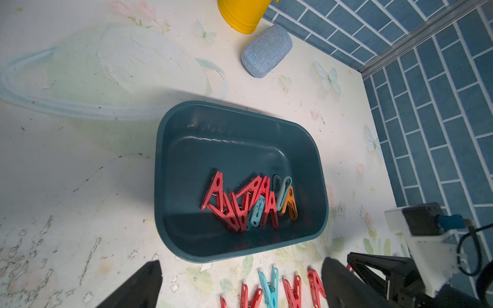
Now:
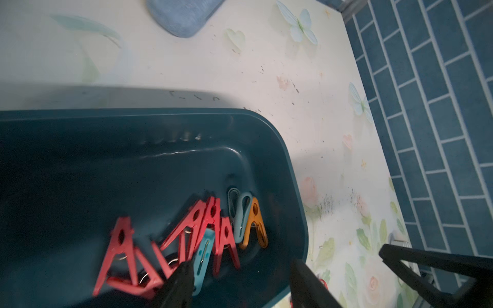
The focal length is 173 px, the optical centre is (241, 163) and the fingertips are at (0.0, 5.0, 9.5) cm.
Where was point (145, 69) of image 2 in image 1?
[234, 92]
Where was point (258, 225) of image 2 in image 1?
[291, 204]
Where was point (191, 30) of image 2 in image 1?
[264, 74]
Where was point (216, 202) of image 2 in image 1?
[268, 180]
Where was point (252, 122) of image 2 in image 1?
[295, 131]
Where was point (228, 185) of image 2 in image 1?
[274, 173]
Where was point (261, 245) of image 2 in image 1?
[291, 219]
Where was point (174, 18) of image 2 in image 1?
[257, 67]
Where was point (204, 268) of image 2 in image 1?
[259, 216]
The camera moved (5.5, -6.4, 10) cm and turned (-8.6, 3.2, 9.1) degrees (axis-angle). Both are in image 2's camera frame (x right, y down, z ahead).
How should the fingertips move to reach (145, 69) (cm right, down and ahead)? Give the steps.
In image 1: (234, 92)
Lens distortion: small
With the camera's turn undone = (234, 92) rotated by (8.6, -3.2, -9.1) degrees = (209, 62)
Disparity in x = 209 - 145 = 64 px
Pixels from centre = 209 - 241 = -32 px
Depth = (focal length * move right - pixels from centre * move ahead) / disparity = (173 * 5.5 - (-32) * 10) / 64 = (951.5 - (-320)) / 64 = 1271.5 / 64 = 19.9 cm
Right of the camera ~ -11.1 cm
Down from the camera ~ -10.2 cm
From the fingertips = (right, down, depth) - fingertips = (-11.1, -10.2, 19.9) - (0.0, 5.0, 9.5) = (-11.1, -15.2, 10.4) cm
Between the fingers? no
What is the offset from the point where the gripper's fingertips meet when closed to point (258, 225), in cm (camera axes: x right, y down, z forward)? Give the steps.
In image 1: (291, 204)
Lens distortion: small
With the camera's turn undone = (291, 204) rotated by (8.6, -3.2, -9.1) degrees = (283, 170)
Disparity in y = 170 - 225 = -55 px
Pixels from centre = 170 - 163 = 7 px
Depth = (focal length * move down - pixels from centre * move ahead) / disparity = (173 * (-6.4) - 7 * 10) / (-55) = (-1107.2 - 70) / (-55) = -1177.2 / (-55) = 21.4 cm
Right of the camera ~ 2.2 cm
Down from the camera ~ 7.2 cm
From the fingertips = (right, down, depth) - fingertips = (2.2, 7.2, 21.4) - (0.0, 5.0, 9.5) = (2.2, 2.2, 11.9) cm
Between the fingers? no
